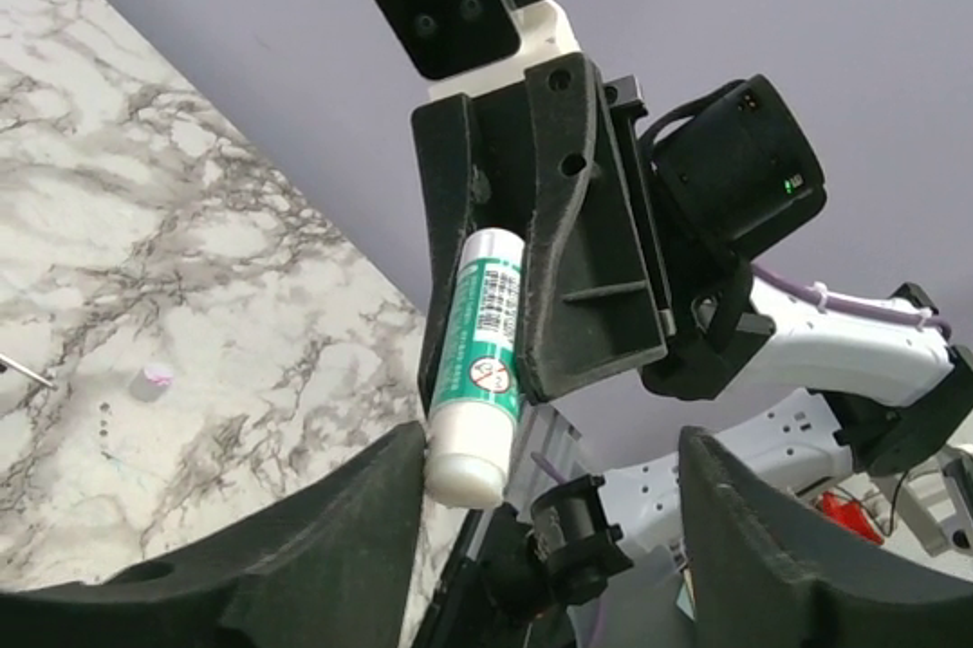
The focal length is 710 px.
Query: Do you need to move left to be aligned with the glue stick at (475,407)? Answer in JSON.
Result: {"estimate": true}
